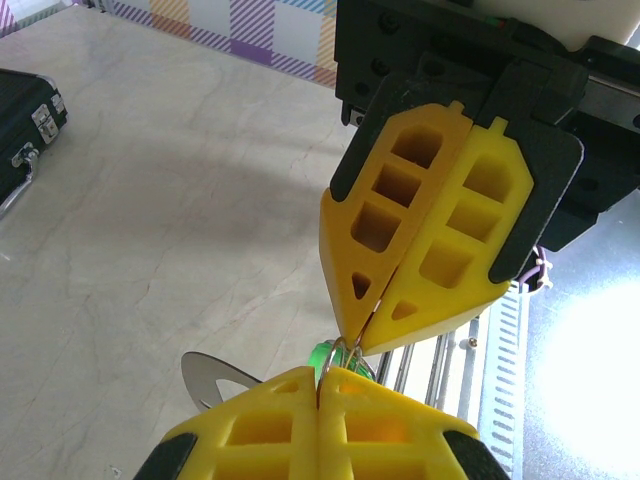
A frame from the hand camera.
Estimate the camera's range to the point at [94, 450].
0.297 m.
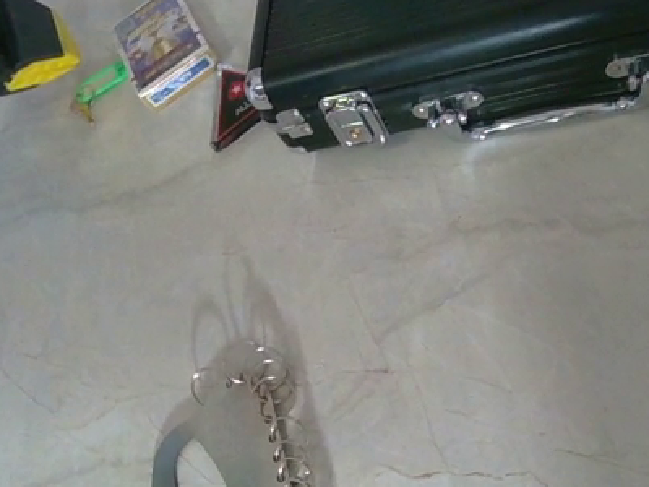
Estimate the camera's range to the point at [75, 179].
0.473 m.
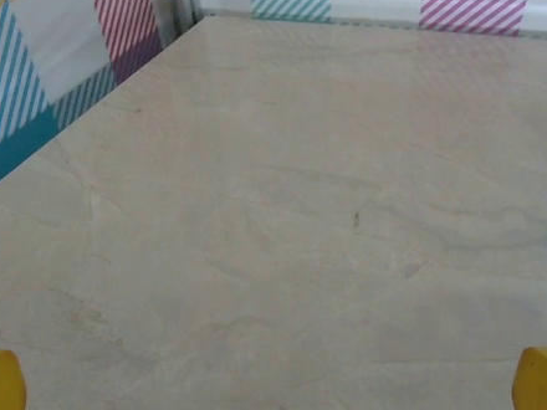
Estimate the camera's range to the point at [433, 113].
0.330 m.
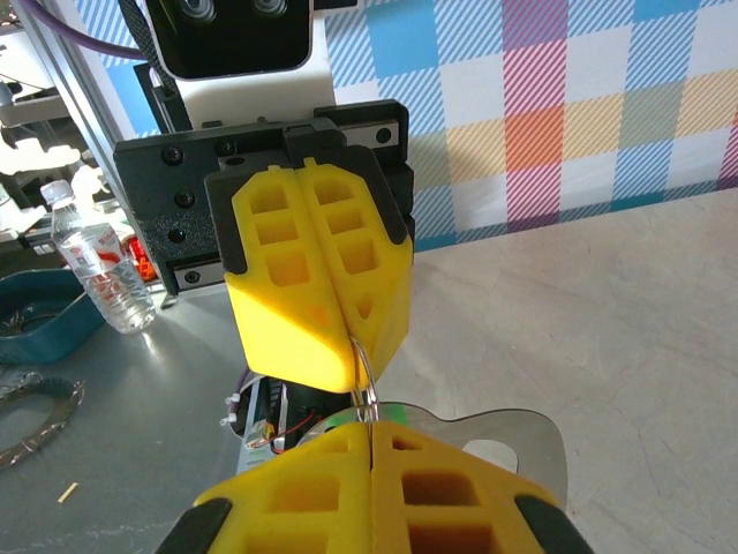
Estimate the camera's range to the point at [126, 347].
0.642 m.
